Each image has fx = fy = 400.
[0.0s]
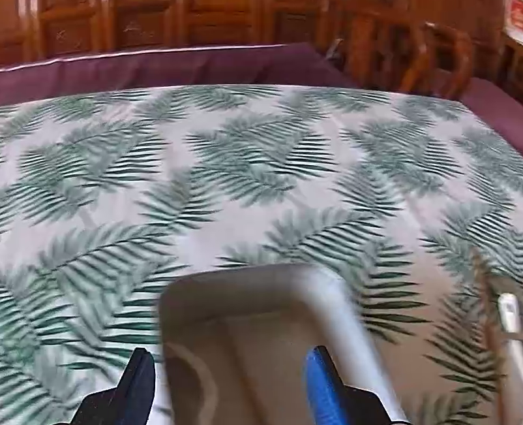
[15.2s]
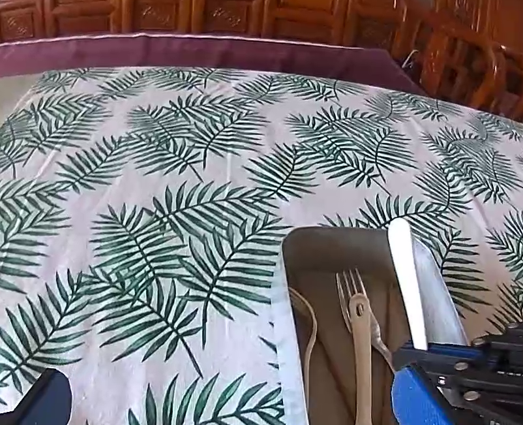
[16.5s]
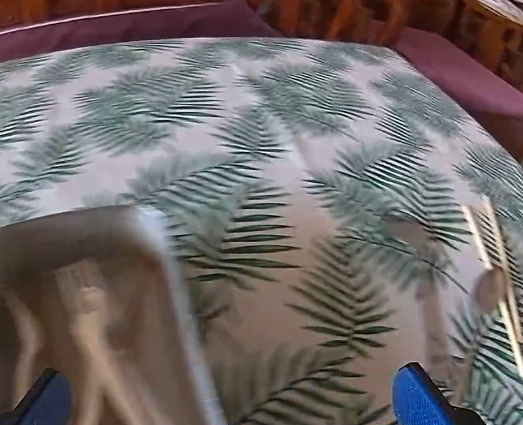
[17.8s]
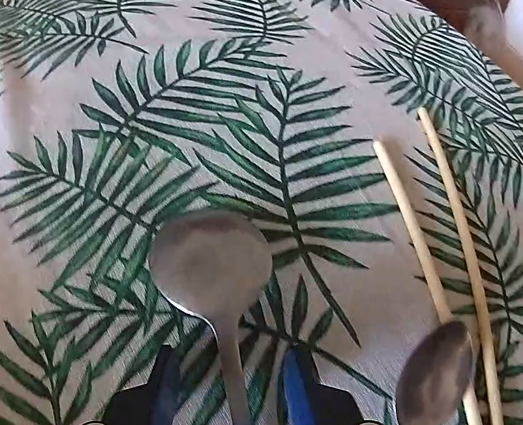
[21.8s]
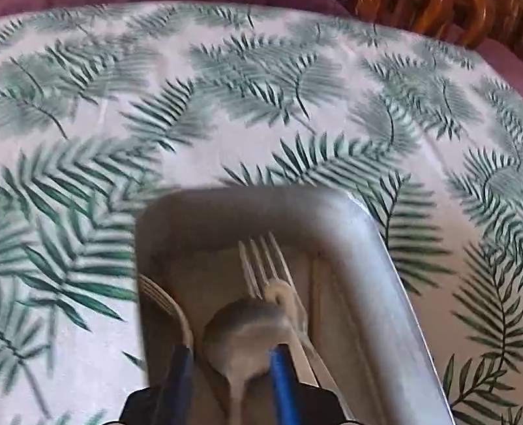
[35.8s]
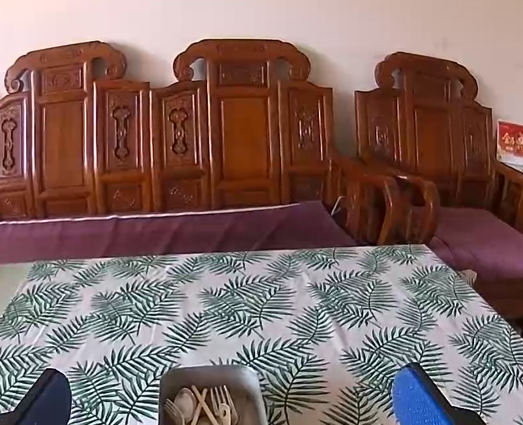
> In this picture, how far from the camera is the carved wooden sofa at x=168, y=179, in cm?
148.4
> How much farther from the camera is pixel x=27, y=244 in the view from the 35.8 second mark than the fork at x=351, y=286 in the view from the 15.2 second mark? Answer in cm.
86.9
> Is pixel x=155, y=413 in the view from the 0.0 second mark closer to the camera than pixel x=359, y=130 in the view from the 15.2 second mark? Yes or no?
yes
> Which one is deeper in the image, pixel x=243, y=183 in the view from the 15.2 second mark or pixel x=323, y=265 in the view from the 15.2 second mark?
pixel x=243, y=183 in the view from the 15.2 second mark
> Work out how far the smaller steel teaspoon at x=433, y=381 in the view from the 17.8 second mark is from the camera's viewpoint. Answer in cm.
12.0
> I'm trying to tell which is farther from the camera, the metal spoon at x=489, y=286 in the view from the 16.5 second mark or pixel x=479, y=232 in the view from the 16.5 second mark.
pixel x=479, y=232 in the view from the 16.5 second mark
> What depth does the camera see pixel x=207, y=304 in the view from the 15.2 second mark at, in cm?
29.3
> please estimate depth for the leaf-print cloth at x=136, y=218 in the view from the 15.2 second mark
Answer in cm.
35.3
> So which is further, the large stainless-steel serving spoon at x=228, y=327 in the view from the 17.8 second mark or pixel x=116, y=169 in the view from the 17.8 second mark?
pixel x=116, y=169 in the view from the 17.8 second mark
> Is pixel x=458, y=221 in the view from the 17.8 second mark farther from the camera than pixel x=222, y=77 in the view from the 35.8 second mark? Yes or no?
no
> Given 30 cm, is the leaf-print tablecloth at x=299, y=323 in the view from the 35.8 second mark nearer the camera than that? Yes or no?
no
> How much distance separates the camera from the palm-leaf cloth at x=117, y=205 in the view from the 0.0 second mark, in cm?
37.2
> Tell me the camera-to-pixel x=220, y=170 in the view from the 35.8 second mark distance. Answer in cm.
150.8
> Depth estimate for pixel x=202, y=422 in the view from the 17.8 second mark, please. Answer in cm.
11.4
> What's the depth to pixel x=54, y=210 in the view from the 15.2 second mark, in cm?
34.7
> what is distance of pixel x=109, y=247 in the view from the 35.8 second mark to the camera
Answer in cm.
116.6
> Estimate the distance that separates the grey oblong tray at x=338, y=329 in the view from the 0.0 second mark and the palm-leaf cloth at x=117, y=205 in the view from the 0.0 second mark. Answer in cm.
23.9
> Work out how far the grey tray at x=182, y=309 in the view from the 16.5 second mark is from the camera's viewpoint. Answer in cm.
21.2
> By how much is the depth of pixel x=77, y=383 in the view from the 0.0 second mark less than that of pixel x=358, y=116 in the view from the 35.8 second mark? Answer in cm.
133.9
